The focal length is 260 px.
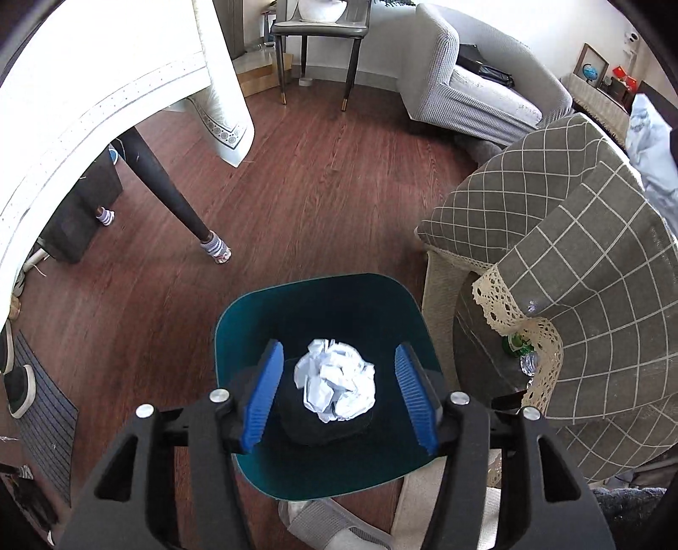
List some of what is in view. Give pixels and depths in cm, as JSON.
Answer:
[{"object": "dark teal plastic bin", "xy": [322, 470], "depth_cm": 26.3}]

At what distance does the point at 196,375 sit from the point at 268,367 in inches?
19.31

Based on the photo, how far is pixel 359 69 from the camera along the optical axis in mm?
1163

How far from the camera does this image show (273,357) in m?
0.105

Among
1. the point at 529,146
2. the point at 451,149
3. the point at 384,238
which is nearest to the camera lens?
the point at 529,146

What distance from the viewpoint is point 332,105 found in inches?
41.68

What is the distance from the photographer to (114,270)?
0.556 meters

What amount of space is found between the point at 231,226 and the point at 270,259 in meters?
0.163

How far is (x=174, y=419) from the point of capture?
0.062m

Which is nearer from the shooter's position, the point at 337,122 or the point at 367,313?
the point at 367,313

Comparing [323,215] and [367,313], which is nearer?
[367,313]

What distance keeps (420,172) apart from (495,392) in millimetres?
754

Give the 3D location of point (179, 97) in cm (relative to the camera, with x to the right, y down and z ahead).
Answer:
(-16.9, -19.6, 18.7)

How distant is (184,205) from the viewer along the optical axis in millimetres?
414

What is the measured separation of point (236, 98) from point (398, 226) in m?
0.541

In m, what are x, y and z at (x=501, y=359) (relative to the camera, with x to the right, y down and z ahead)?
(0.312, 0.150, 0.404)

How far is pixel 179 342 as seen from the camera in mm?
498

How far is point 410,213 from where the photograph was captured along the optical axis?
738 millimetres
